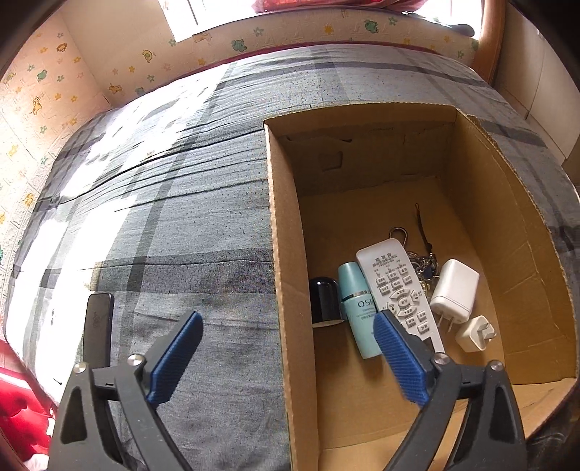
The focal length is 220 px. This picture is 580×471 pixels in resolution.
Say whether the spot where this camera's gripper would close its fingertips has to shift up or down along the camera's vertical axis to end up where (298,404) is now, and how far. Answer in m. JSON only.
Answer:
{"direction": "down", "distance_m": 0.045}

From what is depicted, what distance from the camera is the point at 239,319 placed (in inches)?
8.42

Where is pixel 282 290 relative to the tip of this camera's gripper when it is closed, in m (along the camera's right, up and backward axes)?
(-0.002, 0.015, 0.019)

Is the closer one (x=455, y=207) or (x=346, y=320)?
(x=346, y=320)

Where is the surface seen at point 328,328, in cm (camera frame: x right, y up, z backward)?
(3.9, -7.2, -19.7)

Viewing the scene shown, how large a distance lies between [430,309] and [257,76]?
0.68m

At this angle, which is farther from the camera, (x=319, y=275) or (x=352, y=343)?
(x=319, y=275)

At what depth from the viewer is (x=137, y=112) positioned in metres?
0.60

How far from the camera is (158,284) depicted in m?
0.25

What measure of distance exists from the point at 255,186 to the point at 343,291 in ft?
0.62

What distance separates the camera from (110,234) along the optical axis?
1.042ft

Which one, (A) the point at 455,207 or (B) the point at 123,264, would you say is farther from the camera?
(B) the point at 123,264

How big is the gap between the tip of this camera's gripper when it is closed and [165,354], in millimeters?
75

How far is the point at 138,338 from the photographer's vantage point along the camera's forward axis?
8.71 inches

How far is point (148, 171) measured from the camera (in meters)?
0.38

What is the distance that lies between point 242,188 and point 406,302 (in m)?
0.25

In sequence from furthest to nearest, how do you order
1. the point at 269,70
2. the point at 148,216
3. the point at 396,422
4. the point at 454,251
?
the point at 269,70
the point at 148,216
the point at 454,251
the point at 396,422

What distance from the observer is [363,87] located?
38.6cm

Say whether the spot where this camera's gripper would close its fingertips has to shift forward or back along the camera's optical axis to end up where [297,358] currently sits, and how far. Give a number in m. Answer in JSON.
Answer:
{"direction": "back", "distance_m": 0.023}

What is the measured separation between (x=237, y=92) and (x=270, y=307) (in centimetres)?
55.3

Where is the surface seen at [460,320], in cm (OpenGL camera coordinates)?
(16.2, -6.6, -15.3)

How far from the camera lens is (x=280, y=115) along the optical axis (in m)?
0.17

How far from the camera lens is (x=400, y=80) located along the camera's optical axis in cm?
39.1

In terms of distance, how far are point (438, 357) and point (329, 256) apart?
0.538 ft

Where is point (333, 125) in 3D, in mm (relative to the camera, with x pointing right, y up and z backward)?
(45, 118, -185)

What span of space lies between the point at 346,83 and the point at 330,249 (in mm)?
441

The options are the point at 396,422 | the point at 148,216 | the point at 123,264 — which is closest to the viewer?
the point at 396,422
